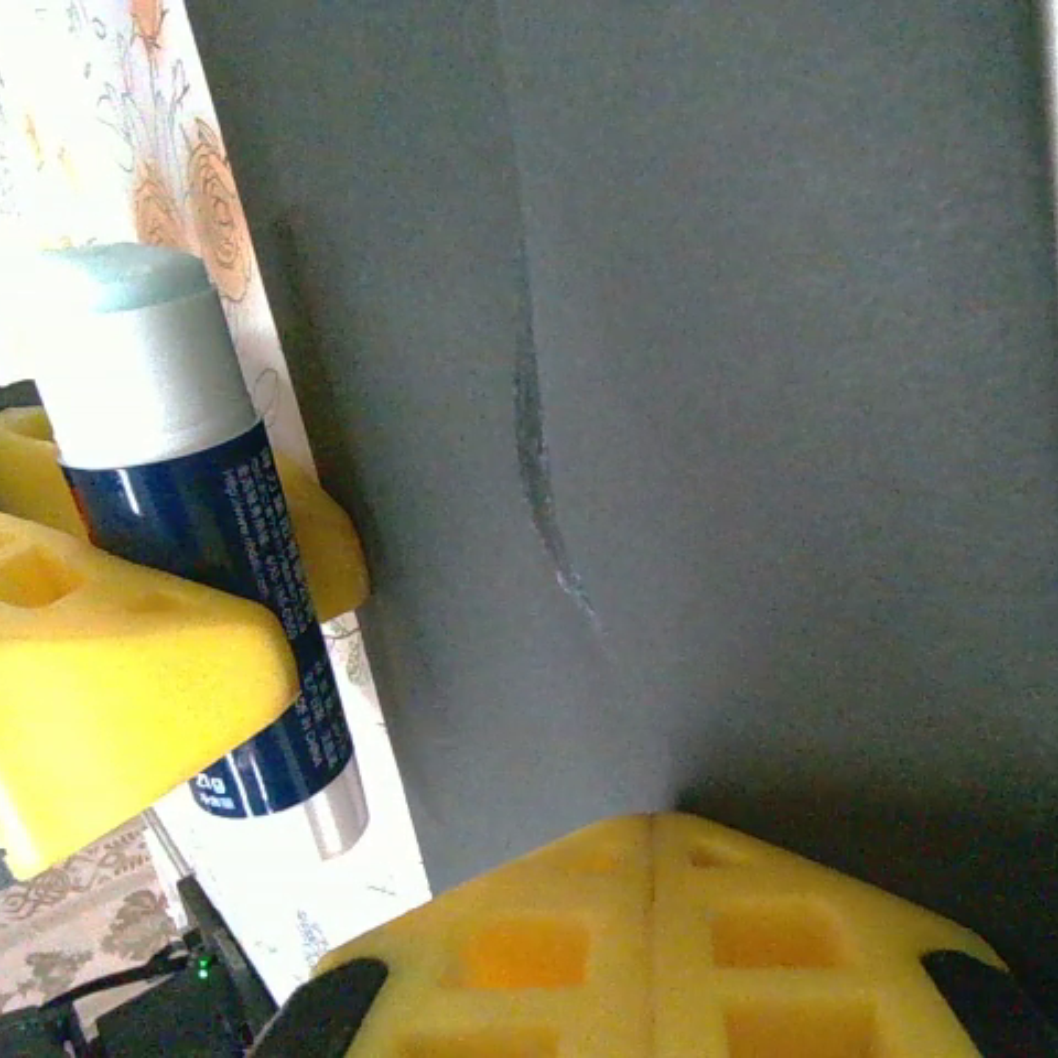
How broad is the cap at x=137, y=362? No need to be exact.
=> ~0.02 meters
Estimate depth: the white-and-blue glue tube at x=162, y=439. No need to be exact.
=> ~0.10 meters
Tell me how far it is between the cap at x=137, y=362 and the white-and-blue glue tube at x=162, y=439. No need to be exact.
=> ~0.01 meters
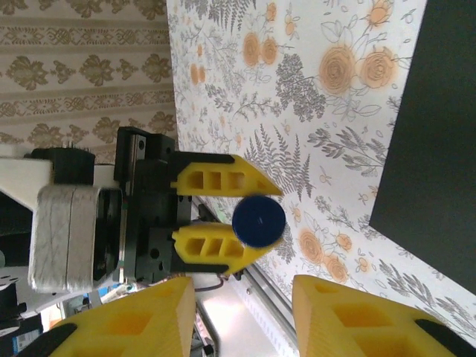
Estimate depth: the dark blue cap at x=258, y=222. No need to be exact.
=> ~0.13 meters
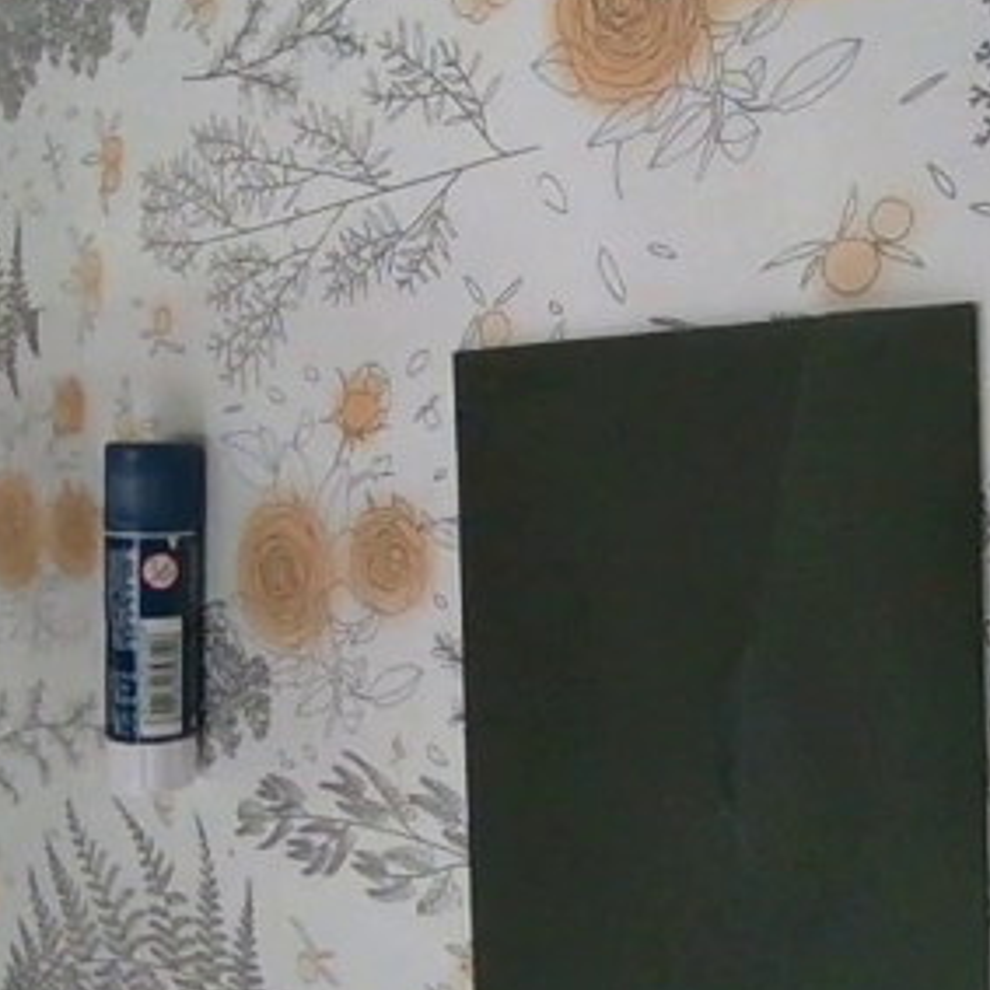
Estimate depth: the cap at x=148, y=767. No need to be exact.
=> ~0.38 meters
